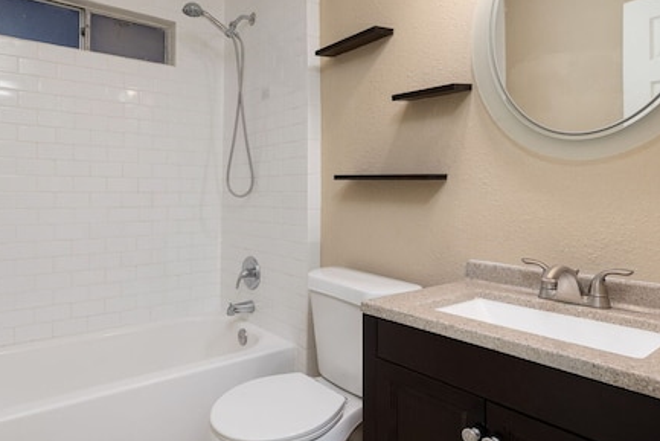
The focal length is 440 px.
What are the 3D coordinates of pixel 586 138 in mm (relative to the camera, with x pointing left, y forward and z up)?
(-683, 1255, 227)

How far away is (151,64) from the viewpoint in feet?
7.62

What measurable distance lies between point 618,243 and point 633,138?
271mm

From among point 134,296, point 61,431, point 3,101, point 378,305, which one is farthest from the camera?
point 134,296

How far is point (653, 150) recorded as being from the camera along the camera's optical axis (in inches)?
45.7

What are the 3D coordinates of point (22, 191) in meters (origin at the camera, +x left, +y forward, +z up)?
(1.49, 1.96, 0.14)

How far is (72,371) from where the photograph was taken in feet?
6.80

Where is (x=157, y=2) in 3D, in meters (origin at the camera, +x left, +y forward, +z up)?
(0.98, 2.33, 1.24)

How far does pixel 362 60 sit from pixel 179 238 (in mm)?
1454

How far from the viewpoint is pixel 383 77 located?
5.80ft

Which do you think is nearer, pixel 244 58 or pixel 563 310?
pixel 563 310

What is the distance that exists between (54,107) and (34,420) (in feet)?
4.70

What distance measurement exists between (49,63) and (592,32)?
2235 millimetres

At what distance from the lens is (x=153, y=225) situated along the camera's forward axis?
2.41m

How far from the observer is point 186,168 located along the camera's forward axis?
2.52 meters

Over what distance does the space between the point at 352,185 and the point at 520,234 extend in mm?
739

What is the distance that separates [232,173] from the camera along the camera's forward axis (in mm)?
2537

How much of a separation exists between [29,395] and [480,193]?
214cm

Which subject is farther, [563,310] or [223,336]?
[223,336]

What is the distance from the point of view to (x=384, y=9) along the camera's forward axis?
1746mm

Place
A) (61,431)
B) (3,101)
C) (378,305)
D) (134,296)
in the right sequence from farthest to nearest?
(134,296), (3,101), (61,431), (378,305)

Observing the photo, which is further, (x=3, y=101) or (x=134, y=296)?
(x=134, y=296)

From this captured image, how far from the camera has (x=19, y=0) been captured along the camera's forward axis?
6.40 feet
